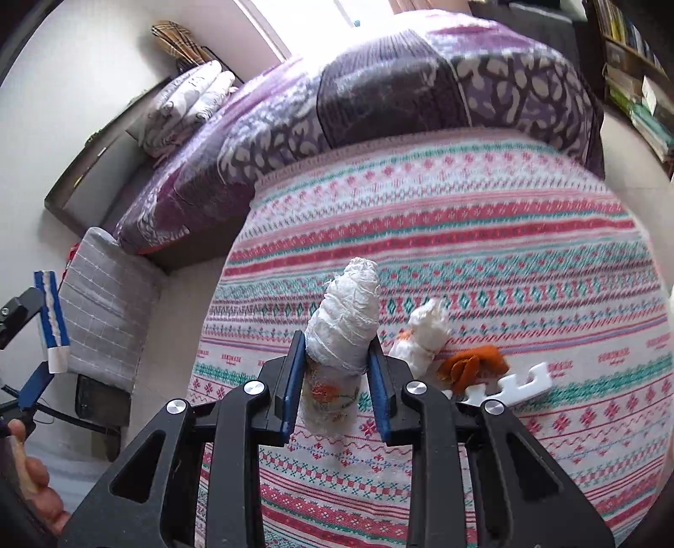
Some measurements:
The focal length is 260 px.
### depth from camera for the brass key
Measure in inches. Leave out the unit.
not found

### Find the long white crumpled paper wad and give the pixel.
346,312

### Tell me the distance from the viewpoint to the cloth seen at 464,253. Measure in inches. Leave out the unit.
9.2

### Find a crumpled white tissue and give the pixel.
421,333

